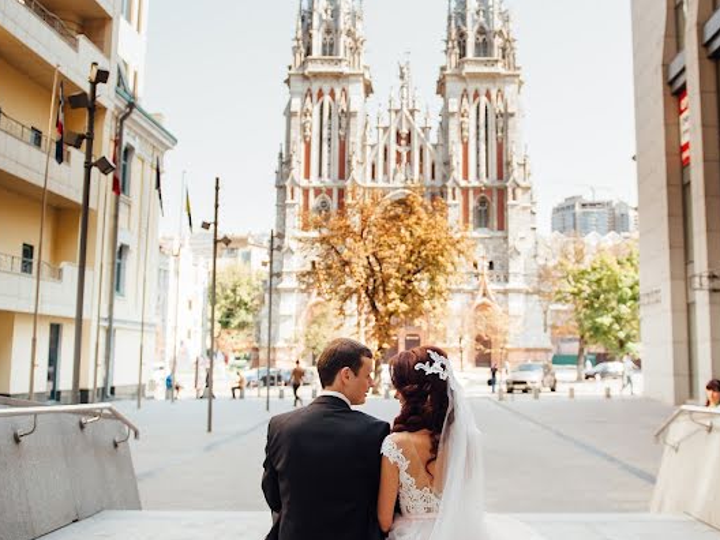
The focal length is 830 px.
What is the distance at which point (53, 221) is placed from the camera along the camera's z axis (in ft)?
89.7

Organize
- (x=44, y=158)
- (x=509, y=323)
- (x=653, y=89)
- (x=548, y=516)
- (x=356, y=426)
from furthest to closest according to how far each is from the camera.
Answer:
1. (x=509, y=323)
2. (x=653, y=89)
3. (x=44, y=158)
4. (x=548, y=516)
5. (x=356, y=426)

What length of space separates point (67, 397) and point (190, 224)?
8.51 m

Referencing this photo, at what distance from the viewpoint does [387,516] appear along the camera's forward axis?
4893mm

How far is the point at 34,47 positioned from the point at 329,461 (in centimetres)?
2117

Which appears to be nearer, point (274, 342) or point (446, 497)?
point (446, 497)

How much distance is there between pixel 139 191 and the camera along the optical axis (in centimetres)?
3705

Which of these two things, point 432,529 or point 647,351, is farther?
point 647,351

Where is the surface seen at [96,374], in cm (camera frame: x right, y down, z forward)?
(-920, 363, 3017)

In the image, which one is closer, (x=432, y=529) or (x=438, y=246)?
(x=432, y=529)

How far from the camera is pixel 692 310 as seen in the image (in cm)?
2716

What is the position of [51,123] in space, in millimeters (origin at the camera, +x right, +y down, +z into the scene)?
(-8338, -3997, 23077)

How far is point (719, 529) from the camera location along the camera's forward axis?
796 cm

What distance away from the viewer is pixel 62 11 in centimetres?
2705

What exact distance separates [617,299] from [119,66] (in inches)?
1766

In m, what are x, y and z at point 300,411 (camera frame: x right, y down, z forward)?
(-0.33, 0.79, 4.77)

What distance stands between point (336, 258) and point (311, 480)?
122 feet

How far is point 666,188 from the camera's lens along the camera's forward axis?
91.2ft

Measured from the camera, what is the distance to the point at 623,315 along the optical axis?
63814mm

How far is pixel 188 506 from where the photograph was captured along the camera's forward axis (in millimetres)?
11512

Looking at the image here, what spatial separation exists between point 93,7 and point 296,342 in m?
43.6

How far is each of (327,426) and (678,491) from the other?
628 centimetres

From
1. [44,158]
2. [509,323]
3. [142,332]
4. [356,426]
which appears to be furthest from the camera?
[509,323]
